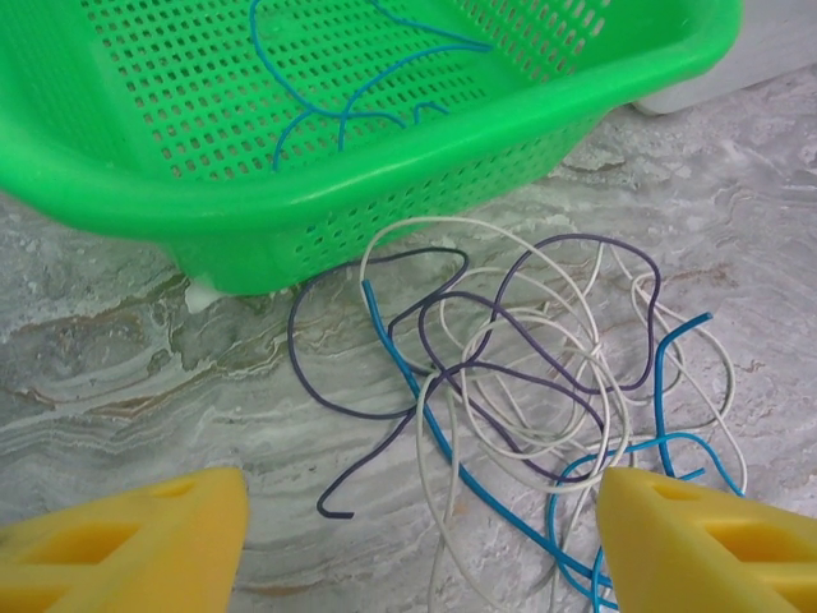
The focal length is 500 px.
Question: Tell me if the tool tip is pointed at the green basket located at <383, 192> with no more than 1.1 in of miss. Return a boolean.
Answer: false

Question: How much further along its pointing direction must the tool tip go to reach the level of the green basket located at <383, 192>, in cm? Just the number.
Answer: 5.1

